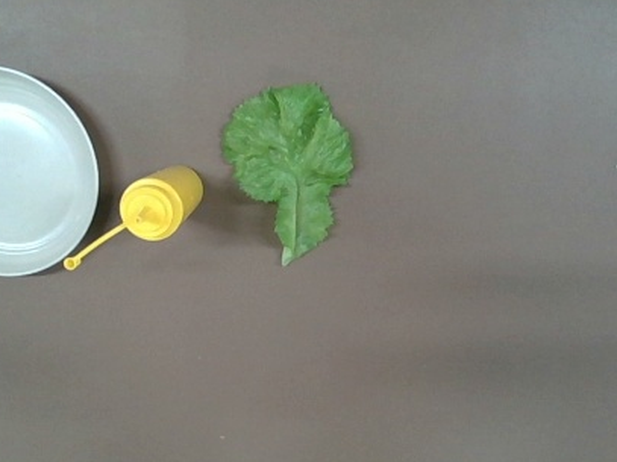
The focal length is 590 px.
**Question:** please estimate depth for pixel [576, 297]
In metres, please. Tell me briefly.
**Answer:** 0.603 metres from the camera.

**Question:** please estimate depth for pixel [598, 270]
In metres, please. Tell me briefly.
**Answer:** 0.599 metres from the camera.

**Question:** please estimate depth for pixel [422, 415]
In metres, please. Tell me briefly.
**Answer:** 0.623 metres from the camera.

